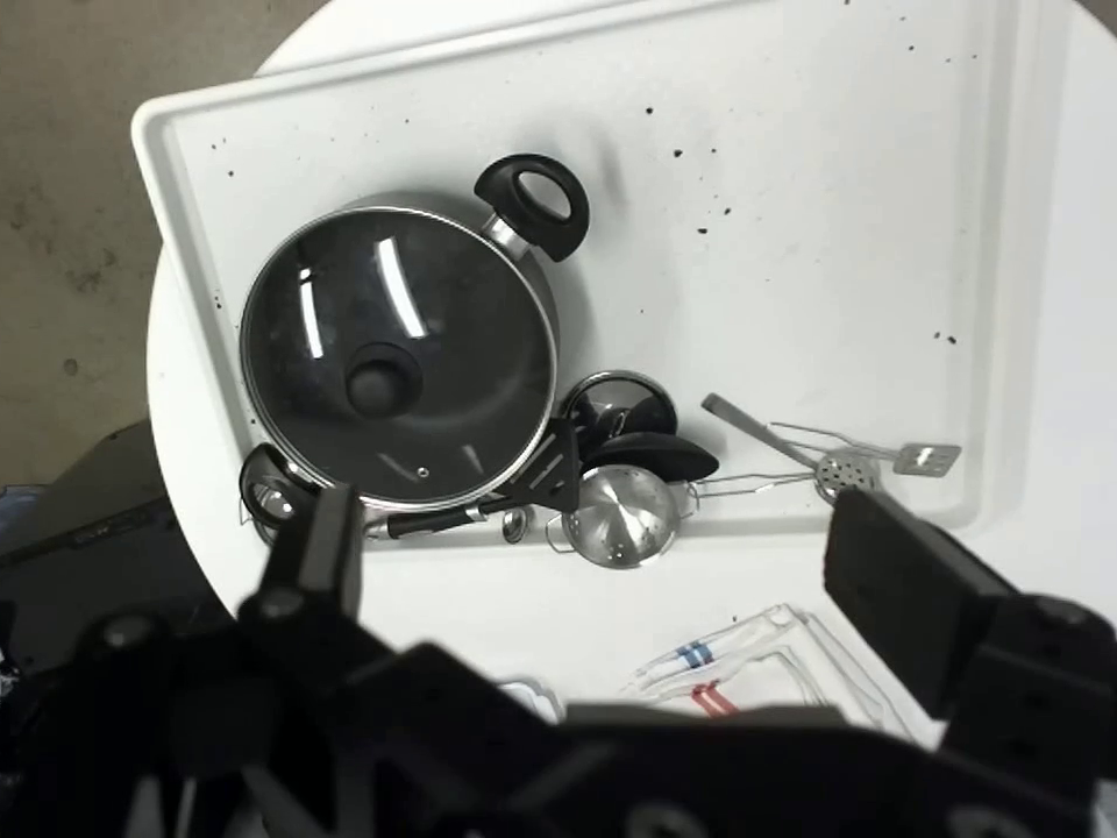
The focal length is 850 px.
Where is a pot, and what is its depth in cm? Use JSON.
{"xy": [400, 318], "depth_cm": 65.2}
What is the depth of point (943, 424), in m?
0.694
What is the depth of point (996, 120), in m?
0.589
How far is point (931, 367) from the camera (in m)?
0.676
